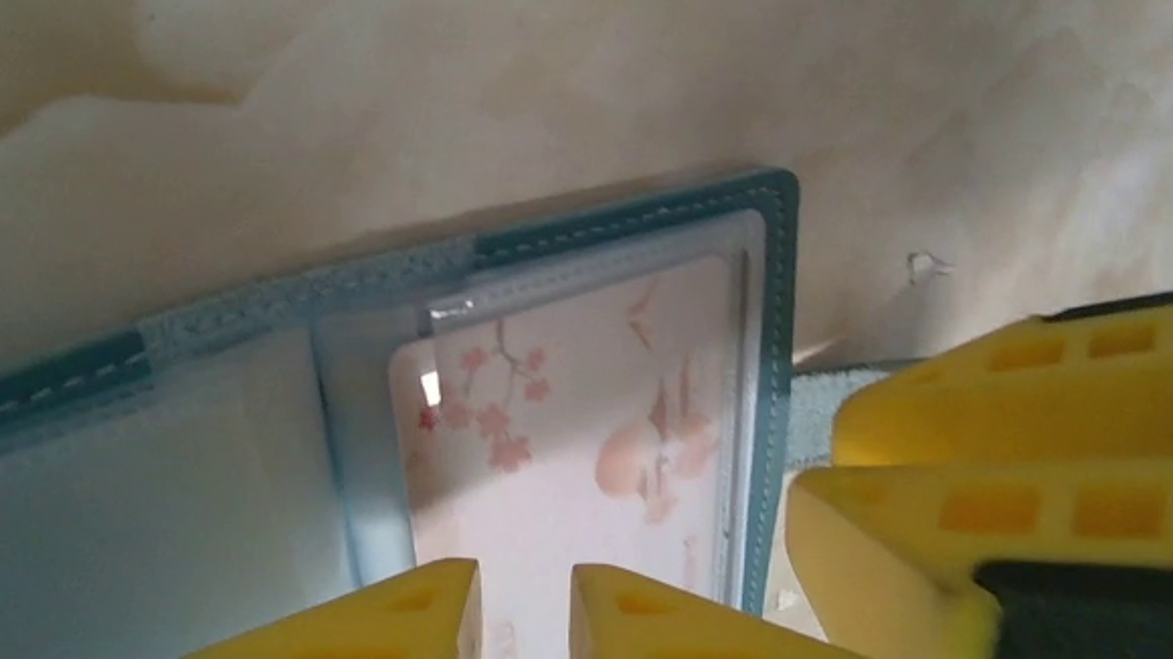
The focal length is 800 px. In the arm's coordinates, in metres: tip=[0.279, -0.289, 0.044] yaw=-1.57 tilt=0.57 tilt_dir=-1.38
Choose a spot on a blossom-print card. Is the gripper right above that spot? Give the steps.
Blossom-print card: at (563, 443)
Going straight down, the gripper lands at: (443, 507)
Gap right in the picture ≈ 0.020 m
Gap up in the picture ≈ 0.004 m
Picture right, in the arm's axes = (cos(yaw), sin(yaw)) = (cos(-1.57), sin(-1.57)) = (0.001, -1.000)
Picture up, in the arm's axes = (-sin(yaw), cos(yaw)) = (1.000, 0.001)
Move = gap right × picture right + gap up × picture up = 0.020 × (0.001, -1.000) + 0.004 × (1.000, 0.001) = (0.004, -0.020) m
New position = tip + move = (0.279, -0.289) + (0.004, -0.020) = (0.283, -0.309) m
Length of the move = √(0.004² + (-0.020)²) = 0.02040 m
Lined up (within 0.02 m)? 0.02040 ≥ 0.02, so no
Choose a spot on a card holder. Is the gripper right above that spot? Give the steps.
Card holder: at (126, 500)
Going straight down, the gripper lands at: (443, 507)
Gap right in the picture ≈ -0.039 m
Gap up in the picture ≈ 0.012 m
Picture right, in the arm's axes = (cos(yaw), sin(yaw)) = (cos(-1.57), sin(-1.57)) = (0.001, -1.000)
Picture up, in the arm's axes = (-sin(yaw), cos(yaw)) = (1.000, 0.001)
Move = gap right × picture right + gap up × picture up = -0.039 × (0.001, -1.000) + 0.012 × (1.000, 0.001) = (0.012, 0.039) m
New position = tip + move = (0.279, -0.289) + (0.012, 0.039) = (0.291, -0.250) m
Length of the move = √(0.012² + 0.039²) = 0.041 m
Lined up (within 0.02 m)? 0.041 ≥ 0.02, so no
